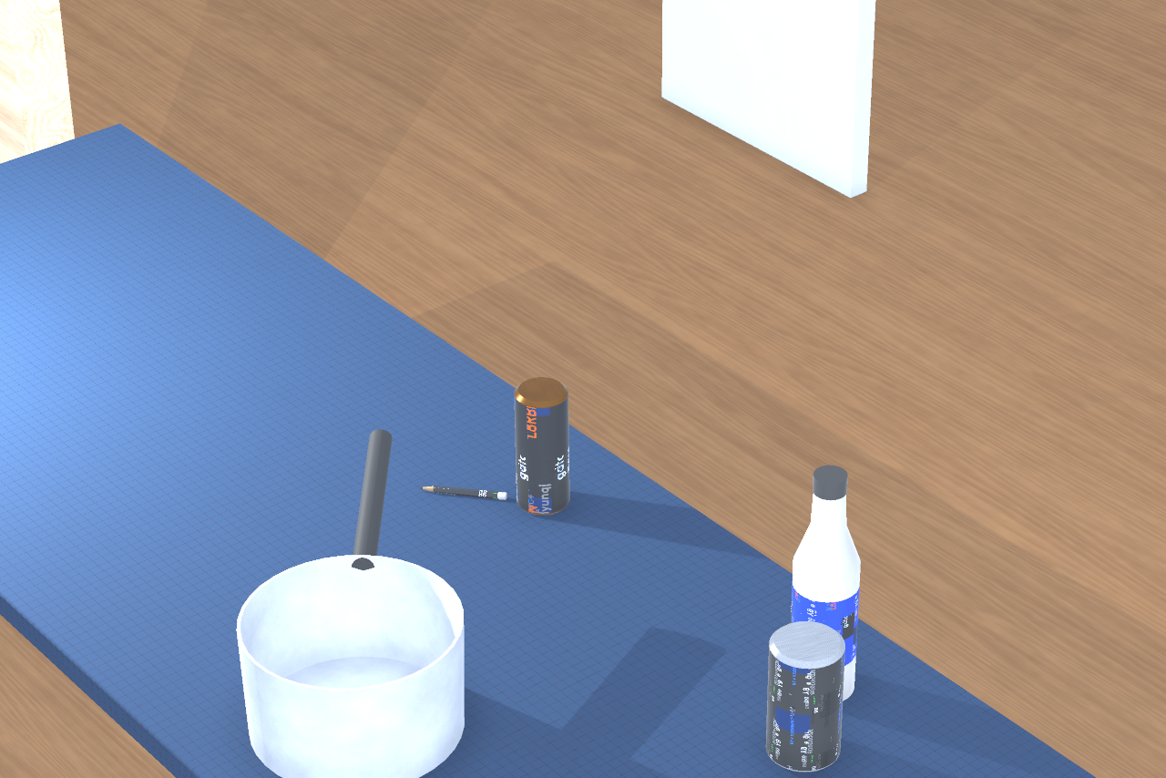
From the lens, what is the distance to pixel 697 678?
271.8 centimetres

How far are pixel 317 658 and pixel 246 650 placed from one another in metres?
0.171

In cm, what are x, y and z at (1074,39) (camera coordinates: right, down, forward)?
(95.3, -67.7, 573.9)

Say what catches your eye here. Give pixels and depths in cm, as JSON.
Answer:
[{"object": "pot", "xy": [354, 646], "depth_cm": 273.7}]

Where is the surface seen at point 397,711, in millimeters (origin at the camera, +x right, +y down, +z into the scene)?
(-159, 278, 2547)

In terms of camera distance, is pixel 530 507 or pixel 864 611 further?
pixel 864 611

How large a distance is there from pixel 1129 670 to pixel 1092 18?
6.920 feet

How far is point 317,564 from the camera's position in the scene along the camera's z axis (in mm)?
2682

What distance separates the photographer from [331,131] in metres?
5.434

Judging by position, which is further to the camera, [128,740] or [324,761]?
[128,740]

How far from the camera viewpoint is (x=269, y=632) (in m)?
2.677

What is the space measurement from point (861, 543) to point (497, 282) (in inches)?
37.08

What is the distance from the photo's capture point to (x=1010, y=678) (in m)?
4.032

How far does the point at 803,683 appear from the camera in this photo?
8.351ft

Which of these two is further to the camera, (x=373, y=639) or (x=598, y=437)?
(x=598, y=437)

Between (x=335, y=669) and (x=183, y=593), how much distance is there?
200 millimetres

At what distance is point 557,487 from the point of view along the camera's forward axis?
2.926 m

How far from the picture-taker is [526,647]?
276.0 centimetres
